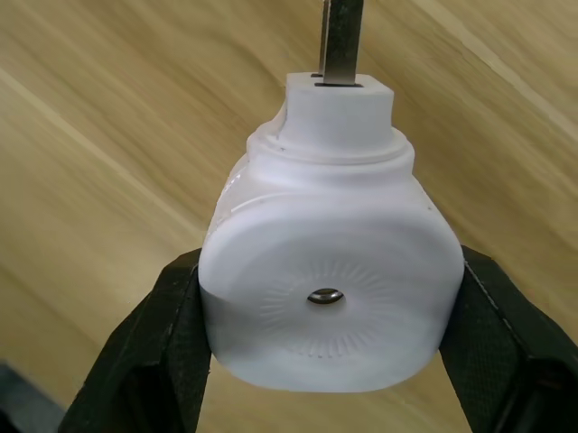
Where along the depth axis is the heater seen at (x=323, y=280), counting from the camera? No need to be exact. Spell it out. Seven centimetres.
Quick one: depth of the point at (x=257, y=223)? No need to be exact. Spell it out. Seven centimetres.
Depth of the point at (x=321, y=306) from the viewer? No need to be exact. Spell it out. Eight centimetres.
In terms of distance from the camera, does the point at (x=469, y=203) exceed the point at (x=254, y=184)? Yes.
